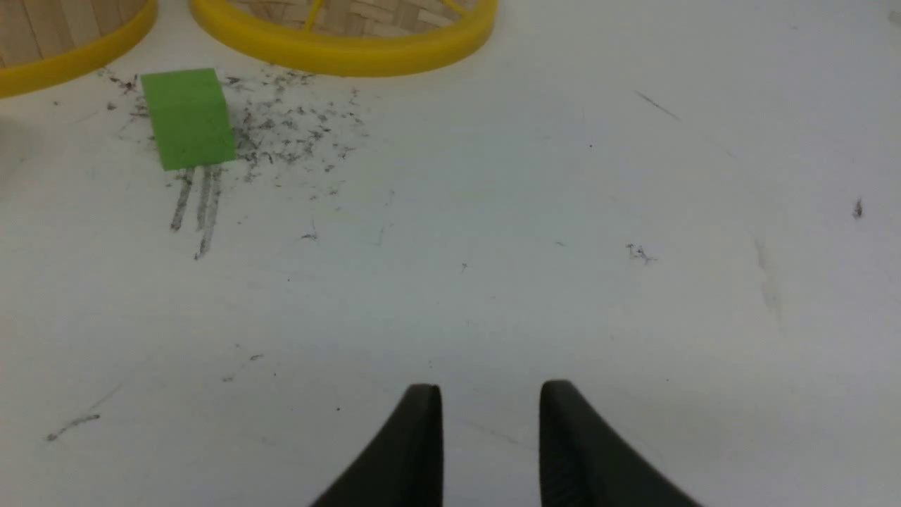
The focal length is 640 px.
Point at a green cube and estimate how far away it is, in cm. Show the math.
Location: (186, 99)
Opposite edges: (179, 71), (198, 165)
Apparent span = √((198 - 179)² + (165 - 71)²) = 96 px
True span ≈ 3.9 cm
Distance = focal length · true span / apparent span = 640 · 3.9 / 96 = 26.0 cm
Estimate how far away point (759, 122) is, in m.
0.353
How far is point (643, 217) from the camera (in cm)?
28.3
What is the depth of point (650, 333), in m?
0.236
